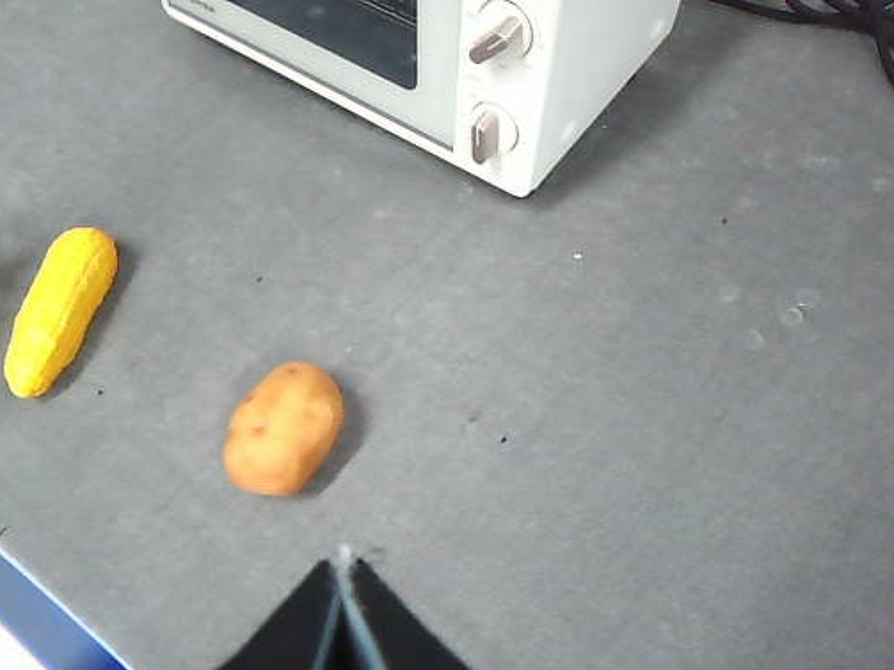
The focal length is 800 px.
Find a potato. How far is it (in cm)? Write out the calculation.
Pixel: (281, 429)
Edges: (246, 490), (320, 368)
Span in the image = sqrt((320 - 246)^2 + (490 - 368)^2) = 143 px
Physical span: about 8.8 cm
Distance from the camera = focal length * physical span / span in the image = 800 * 8.8 / 143 = 49.2 cm
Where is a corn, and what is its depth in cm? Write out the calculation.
Pixel: (61, 308)
Edges: (16, 395), (99, 229)
Span in the image = sqrt((99 - 16)^2 + (395 - 229)^2) = 186 px
Physical span: about 13.0 cm
Distance from the camera = focal length * physical span / span in the image = 800 * 13.0 / 186 = 55.9 cm
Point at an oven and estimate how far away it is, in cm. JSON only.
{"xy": [473, 61], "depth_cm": 47.3}
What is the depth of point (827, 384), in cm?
51.3
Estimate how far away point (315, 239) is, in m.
0.59
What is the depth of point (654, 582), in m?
0.47
